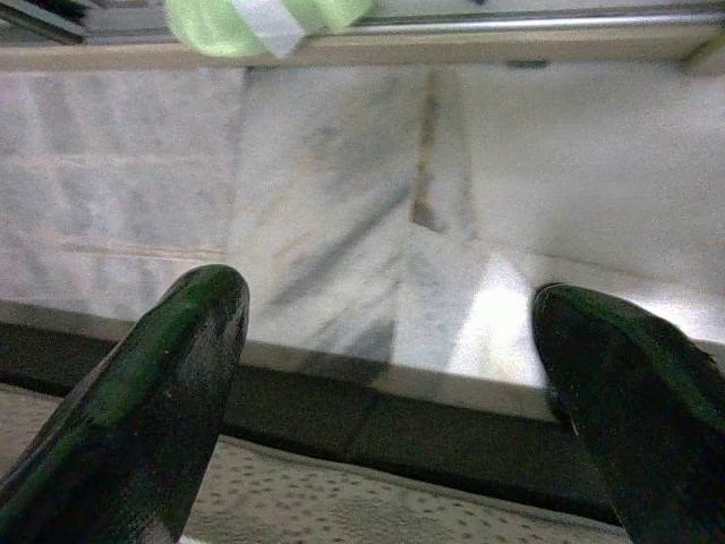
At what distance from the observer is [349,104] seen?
679 millimetres

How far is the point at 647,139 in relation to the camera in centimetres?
58.5

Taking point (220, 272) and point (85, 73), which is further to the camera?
point (85, 73)

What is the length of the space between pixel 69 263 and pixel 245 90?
0.497 metres

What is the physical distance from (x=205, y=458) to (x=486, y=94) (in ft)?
2.099

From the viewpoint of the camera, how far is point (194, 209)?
788mm

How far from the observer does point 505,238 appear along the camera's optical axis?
0.648 m

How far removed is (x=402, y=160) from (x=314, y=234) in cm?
17.9

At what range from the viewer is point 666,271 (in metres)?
0.606

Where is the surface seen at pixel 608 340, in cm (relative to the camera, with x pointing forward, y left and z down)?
(7.6, -4.0, 1.1)

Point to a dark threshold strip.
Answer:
[374, 414]

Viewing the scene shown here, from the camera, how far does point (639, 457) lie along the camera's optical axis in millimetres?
70

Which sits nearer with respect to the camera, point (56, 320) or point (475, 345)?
point (475, 345)

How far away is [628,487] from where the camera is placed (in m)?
0.072

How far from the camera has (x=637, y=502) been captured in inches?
2.77

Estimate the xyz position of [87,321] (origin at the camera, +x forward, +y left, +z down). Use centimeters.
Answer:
(90.2, 54.7, 9.9)

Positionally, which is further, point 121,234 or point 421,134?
point 121,234

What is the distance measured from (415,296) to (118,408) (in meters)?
0.651
